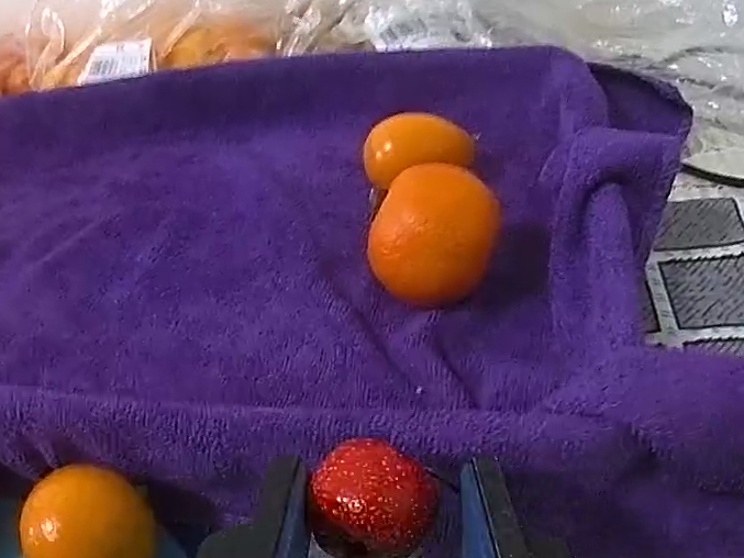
### Width across the strawberry, please. Report lengths in meters.
0.022

### Report the point-to-point distance between the purple towel near (208, 327) and the strawberry near (373, 503). Report lengths in meters.
0.122

### Out of the purple towel and the strawberry, which is closer in?
strawberry

